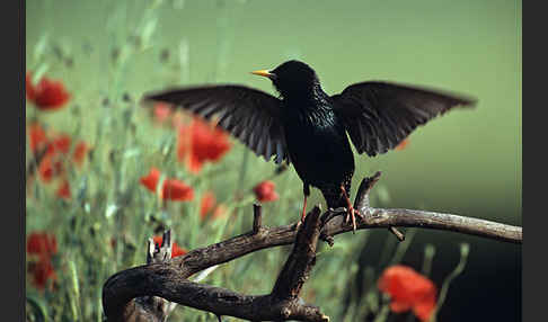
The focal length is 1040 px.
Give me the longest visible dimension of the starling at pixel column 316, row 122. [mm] 340
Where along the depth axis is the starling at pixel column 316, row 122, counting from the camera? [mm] 1072
